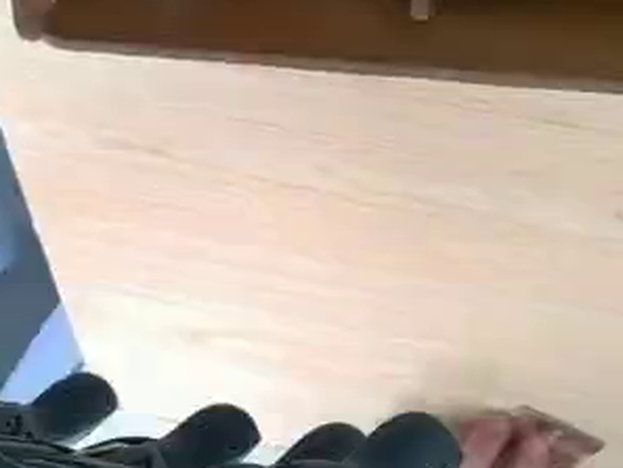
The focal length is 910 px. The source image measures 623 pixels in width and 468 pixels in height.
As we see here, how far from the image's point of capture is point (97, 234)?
0.514 m

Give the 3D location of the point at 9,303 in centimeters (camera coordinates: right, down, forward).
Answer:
(-48.5, 11.1, 141.1)

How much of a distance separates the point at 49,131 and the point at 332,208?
0.150 m

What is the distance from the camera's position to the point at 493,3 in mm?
210

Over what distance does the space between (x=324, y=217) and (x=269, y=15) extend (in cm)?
23.9

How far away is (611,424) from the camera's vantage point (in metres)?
0.516

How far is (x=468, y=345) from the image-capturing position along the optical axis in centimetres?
49.8

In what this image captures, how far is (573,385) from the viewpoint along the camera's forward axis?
49.7cm

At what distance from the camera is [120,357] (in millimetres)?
618

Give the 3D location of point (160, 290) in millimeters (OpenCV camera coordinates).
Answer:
(-93, 34, 544)

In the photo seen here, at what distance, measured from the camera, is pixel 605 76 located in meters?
0.189

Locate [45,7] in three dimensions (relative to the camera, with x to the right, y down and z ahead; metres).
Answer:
(-0.070, -0.059, 0.229)

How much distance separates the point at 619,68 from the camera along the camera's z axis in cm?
19.1

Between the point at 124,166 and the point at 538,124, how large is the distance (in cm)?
20.7

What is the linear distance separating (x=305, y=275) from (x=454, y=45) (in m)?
0.300

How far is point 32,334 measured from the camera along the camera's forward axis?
1.366m

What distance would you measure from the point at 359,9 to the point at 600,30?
0.172 feet
